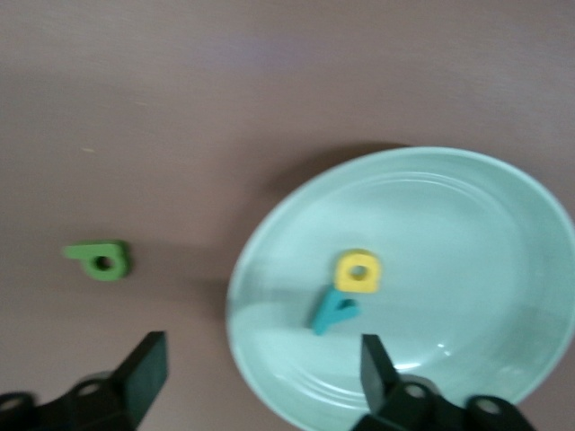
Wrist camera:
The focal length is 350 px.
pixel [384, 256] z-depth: 206 mm
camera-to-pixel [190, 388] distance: 243 mm
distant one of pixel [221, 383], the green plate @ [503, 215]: Pixel [221, 383]
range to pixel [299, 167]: 192 mm
